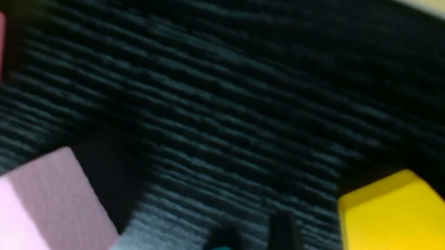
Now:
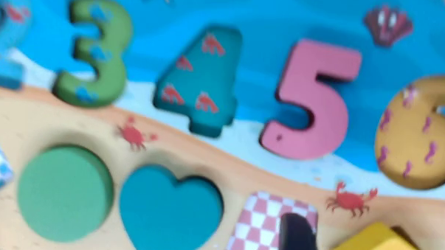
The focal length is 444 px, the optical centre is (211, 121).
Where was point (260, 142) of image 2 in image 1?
out of view
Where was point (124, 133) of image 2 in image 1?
out of view
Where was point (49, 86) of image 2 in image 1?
out of view
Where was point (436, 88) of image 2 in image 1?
out of view
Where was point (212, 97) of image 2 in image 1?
out of view
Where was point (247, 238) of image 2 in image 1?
out of view
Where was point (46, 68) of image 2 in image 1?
out of view
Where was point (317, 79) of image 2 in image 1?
out of view
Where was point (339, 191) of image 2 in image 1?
out of view
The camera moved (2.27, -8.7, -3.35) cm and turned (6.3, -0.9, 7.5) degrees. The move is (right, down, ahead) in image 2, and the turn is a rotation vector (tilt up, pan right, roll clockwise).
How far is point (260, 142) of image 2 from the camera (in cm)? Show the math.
Same point in image 1: out of view, so can't triangulate
Estimated depth ≈ 10.4 cm
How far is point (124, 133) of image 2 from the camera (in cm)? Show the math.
Same point in image 1: out of view, so can't triangulate
Estimated depth ≈ 10.7 cm
